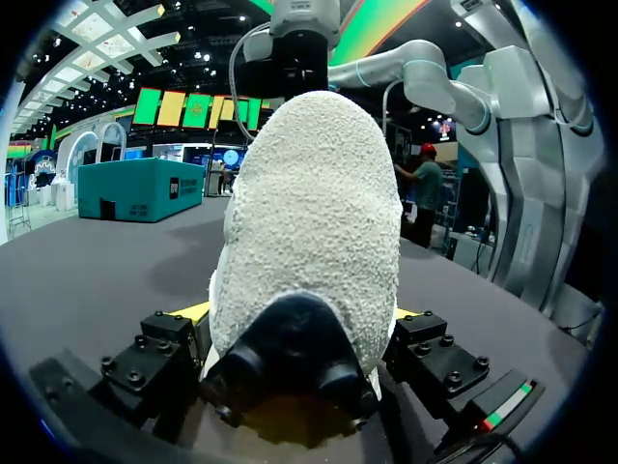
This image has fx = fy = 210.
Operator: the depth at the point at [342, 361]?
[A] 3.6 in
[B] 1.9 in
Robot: B
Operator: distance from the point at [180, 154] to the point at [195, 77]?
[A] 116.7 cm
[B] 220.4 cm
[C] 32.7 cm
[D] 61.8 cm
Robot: B
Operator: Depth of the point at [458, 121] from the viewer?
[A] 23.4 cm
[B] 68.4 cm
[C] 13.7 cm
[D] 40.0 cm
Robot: D
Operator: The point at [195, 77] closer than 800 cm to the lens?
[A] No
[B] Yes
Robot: B
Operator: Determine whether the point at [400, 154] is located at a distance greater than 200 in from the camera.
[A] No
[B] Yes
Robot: A
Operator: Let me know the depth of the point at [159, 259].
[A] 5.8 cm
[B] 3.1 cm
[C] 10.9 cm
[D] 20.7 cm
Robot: D
